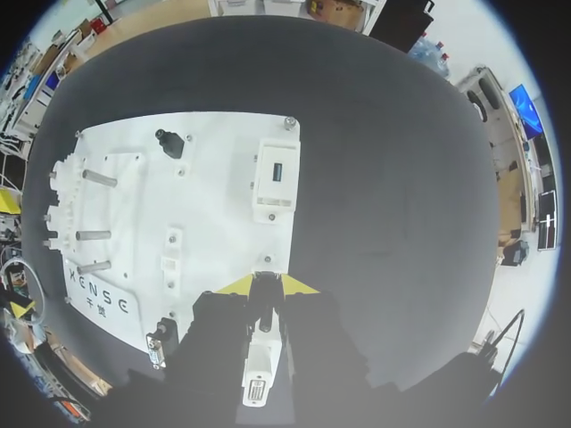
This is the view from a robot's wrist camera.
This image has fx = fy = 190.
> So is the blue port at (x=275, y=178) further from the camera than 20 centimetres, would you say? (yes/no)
No.
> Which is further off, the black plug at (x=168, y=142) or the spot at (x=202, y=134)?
The spot at (x=202, y=134).
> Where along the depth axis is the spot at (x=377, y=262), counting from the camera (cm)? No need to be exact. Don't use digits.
Fifteen centimetres.
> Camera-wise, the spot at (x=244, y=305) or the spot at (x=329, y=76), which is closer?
The spot at (x=244, y=305).
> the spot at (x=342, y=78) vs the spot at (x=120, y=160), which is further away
The spot at (x=342, y=78).
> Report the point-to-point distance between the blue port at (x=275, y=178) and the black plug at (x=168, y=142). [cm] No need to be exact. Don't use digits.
Eight centimetres.
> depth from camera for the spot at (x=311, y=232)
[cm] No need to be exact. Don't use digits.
Fifteen centimetres.
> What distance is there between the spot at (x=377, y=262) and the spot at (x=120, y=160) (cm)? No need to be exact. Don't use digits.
Twenty-six centimetres.
